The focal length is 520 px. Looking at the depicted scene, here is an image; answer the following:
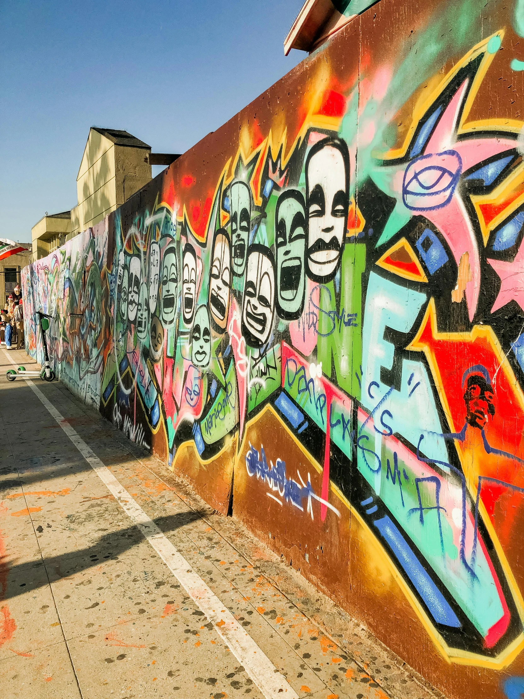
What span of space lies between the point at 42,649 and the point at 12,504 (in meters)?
2.45

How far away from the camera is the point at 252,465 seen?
4.01m

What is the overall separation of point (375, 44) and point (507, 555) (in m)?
2.45

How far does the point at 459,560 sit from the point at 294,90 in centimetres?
290

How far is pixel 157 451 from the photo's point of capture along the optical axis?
6270 millimetres

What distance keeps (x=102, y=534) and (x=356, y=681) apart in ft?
8.18

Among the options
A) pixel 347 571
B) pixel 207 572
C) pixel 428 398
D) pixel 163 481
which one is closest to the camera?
pixel 428 398

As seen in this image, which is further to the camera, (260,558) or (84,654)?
(260,558)

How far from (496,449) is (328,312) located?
1.30 metres

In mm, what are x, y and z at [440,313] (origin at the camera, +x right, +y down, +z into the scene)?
(772, -158, 2234)

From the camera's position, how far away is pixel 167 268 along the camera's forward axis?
231 inches

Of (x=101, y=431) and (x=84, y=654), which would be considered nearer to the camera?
(x=84, y=654)

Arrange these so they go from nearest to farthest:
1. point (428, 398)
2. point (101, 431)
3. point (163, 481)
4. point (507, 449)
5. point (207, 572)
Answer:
point (507, 449) → point (428, 398) → point (207, 572) → point (163, 481) → point (101, 431)

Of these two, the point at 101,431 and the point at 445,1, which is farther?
the point at 101,431

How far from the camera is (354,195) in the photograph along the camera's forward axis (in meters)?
2.76

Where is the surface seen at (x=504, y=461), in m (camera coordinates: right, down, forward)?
(0.92, 0.43, 1.97)

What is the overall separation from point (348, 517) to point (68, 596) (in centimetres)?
189

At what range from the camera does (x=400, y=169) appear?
245cm

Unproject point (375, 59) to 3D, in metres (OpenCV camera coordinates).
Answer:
(0.58, -1.47, 2.61)

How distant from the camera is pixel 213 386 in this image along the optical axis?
185 inches

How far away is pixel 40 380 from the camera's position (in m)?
13.9

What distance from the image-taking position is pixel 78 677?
2.54 meters

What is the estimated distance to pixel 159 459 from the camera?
6230 millimetres
